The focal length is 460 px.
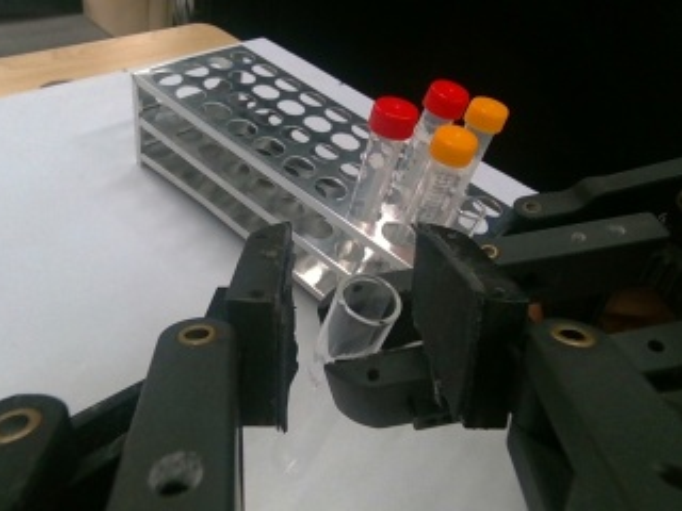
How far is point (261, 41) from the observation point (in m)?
0.56

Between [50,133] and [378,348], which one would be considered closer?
[378,348]

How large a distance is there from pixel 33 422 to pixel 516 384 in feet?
0.23

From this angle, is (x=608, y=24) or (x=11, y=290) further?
(x=608, y=24)

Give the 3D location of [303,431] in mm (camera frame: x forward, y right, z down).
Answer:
(229, -19, 87)

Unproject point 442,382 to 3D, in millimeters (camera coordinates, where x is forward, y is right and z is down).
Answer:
(105, 22, 28)

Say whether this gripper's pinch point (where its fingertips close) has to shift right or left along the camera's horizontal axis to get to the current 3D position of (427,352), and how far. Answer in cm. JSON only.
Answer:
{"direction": "right", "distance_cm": 1.7}

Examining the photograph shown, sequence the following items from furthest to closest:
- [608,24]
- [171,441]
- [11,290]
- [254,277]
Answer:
[608,24]
[11,290]
[254,277]
[171,441]

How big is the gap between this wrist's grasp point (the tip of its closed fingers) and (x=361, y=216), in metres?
0.13

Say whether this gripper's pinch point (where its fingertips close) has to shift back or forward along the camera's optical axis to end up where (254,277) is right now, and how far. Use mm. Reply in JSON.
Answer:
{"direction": "back", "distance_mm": 27}

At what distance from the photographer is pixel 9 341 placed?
0.724 feet

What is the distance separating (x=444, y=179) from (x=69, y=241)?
0.735 ft

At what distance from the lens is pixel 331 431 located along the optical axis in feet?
0.77

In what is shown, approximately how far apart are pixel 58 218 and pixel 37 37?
1.99m

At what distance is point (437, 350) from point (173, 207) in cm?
26.1

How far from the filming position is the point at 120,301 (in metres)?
0.25

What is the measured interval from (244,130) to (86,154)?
0.14 meters

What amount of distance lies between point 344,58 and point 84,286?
3.470 feet

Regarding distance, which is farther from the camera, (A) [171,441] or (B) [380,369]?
(B) [380,369]

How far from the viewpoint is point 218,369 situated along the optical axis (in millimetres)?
66

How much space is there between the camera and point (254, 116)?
289 millimetres

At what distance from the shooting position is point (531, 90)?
36.92 inches

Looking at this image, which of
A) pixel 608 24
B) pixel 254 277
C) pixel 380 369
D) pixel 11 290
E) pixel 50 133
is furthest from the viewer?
pixel 608 24

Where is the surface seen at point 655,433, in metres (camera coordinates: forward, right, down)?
(0.056, 0.036, 0.020)

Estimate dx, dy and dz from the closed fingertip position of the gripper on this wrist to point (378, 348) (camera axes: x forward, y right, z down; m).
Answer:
(0.017, 0.009, 0.024)

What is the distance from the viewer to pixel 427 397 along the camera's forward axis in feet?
0.35

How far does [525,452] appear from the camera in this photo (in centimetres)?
7.5
